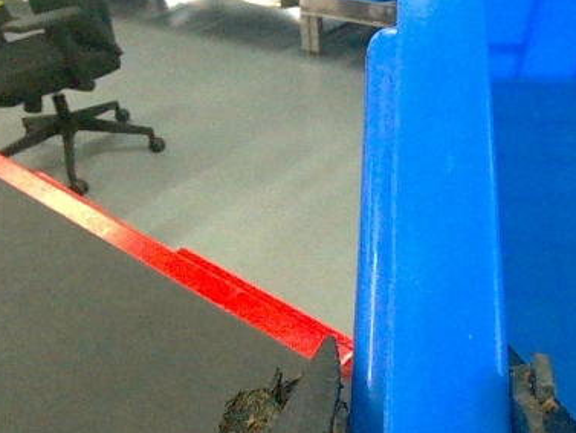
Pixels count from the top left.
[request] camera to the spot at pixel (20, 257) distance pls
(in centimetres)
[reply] It's roughly 66.2 cm from the lens.
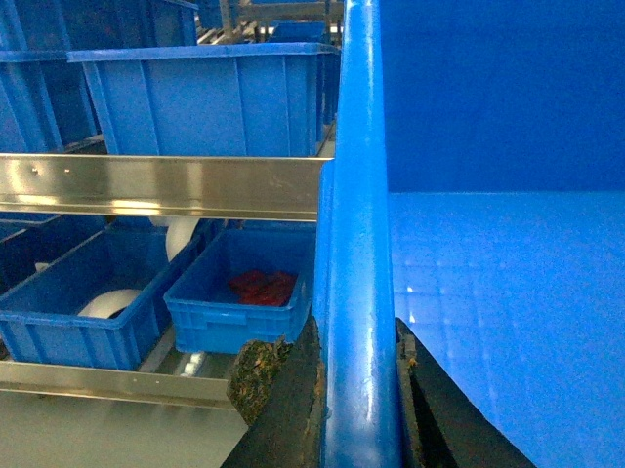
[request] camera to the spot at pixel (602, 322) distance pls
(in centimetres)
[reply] It's roughly 24.9 cm from the lens.
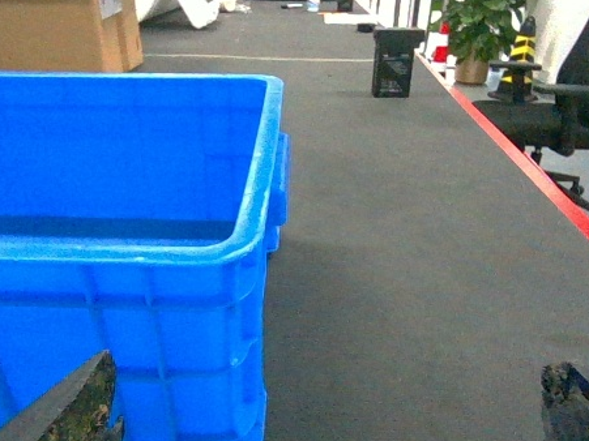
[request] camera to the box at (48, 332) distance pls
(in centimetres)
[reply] It's roughly 25.3 cm from the lens.
